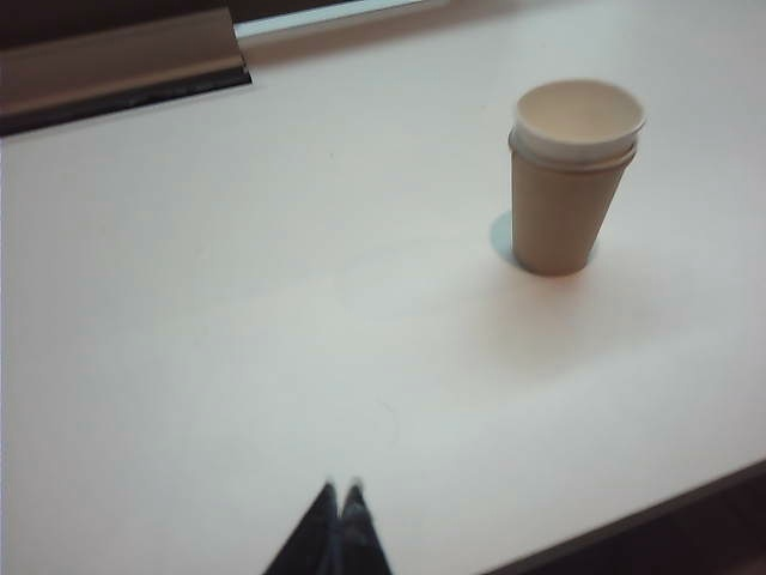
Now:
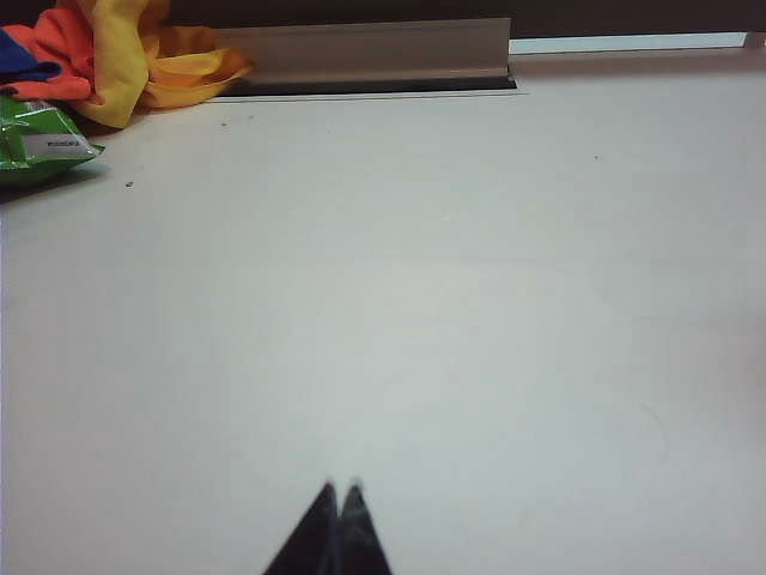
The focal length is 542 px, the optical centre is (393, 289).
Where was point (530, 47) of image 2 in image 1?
[255, 30]
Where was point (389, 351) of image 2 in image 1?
[168, 420]
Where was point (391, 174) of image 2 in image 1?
[141, 216]
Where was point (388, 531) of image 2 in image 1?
out of view
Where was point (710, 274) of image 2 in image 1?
[423, 260]
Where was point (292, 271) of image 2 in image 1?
[57, 361]
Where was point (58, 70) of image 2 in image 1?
out of view
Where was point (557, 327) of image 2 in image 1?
[309, 349]
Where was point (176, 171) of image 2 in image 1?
out of view
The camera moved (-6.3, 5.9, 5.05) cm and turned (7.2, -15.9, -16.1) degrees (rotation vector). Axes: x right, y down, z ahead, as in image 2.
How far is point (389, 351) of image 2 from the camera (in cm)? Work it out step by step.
In image 1: (168, 420)
Lens distortion: small
With the camera's turn undone = (168, 420) rotated by (-7.2, 15.9, 16.1) degrees = (289, 436)
Shift in x = 289 - 389 = -100 px
Pixels from centre = 289 - 393 = -104 px
Depth = (focal length × move right - pixels from centre × move ahead) / shift = (542 × (-6.3) - (-104) × 5.05) / (-100) = (-3414.6 - (-525.2)) / (-100) = -2889.4 / (-100) = 28.9 cm
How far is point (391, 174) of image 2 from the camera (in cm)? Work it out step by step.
In image 1: (141, 216)
Lens distortion: small
With the camera's turn undone = (141, 216) rotated by (-7.2, 15.9, 16.1) degrees = (325, 246)
Shift in y = 246 - 174 = 72 px
Pixels from centre = 246 - 289 = -43 px
Depth = (focal length × move down - pixels from centre × move ahead) / shift = (542 × 5.9 - (-43) × 5.05) / 72 = (3197.8 - (-217.15)) / 72 = 3414.95 / 72 = 47.4 cm
